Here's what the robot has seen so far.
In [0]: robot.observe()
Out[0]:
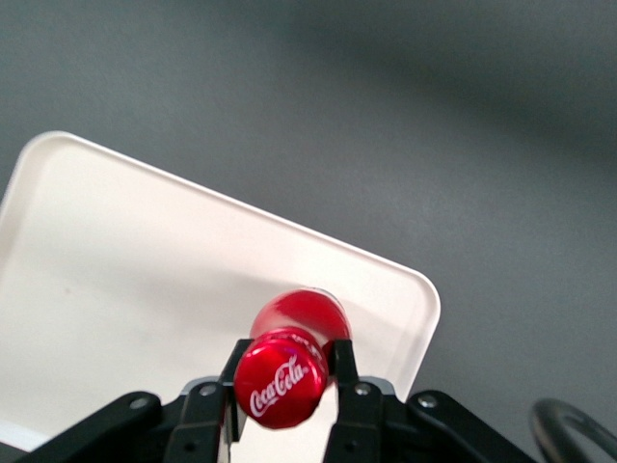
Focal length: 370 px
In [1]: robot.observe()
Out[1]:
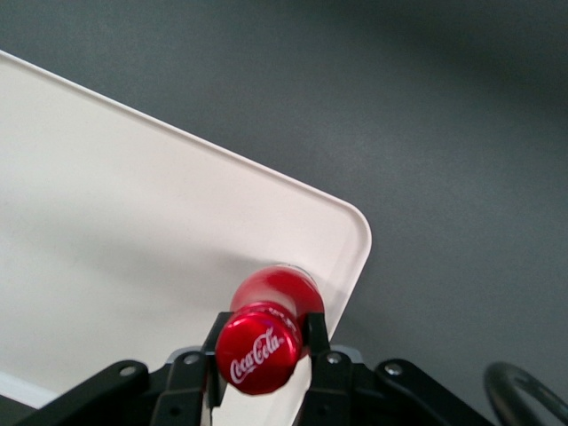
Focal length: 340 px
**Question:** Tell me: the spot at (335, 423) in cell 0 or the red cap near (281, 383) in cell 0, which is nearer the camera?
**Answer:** spot at (335, 423) in cell 0

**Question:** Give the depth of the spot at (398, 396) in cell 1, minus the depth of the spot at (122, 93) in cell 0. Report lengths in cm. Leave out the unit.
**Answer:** -23.0

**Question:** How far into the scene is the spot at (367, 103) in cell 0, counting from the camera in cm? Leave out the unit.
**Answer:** 32.8

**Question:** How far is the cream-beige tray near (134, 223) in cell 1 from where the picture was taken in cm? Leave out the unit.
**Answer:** 29.9

